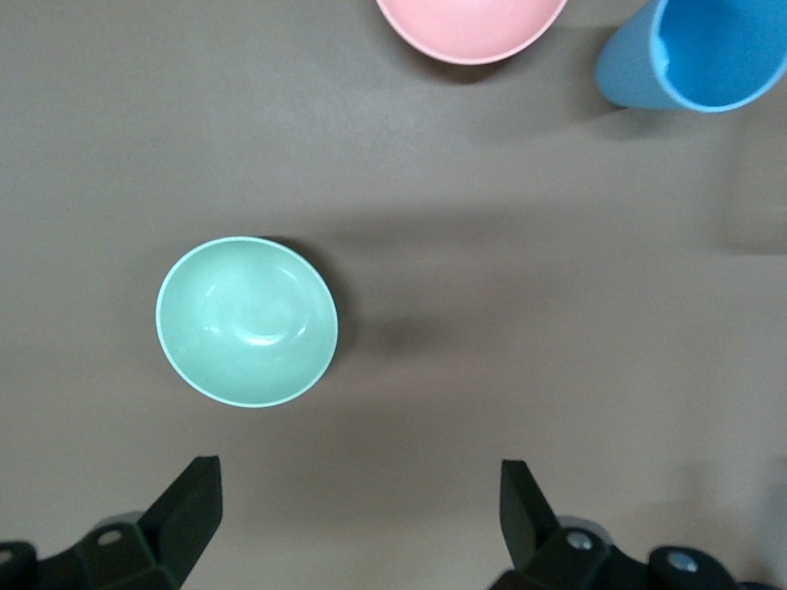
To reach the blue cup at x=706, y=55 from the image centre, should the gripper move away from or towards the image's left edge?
away from
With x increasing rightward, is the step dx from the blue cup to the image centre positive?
no
